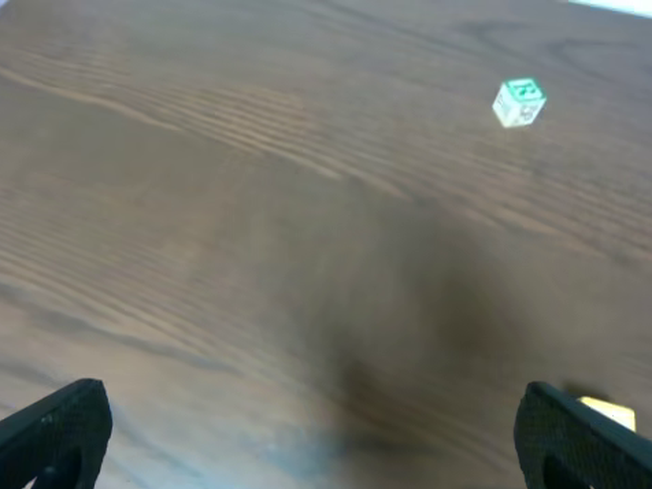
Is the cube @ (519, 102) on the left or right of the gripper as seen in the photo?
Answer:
I'd say right.
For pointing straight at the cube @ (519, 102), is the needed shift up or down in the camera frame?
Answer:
Up.
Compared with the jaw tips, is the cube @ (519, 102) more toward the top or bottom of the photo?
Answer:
The cube @ (519, 102) is closer to the top edge than the jaw tips.
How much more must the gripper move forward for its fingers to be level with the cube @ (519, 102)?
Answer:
342 millimeters or so.
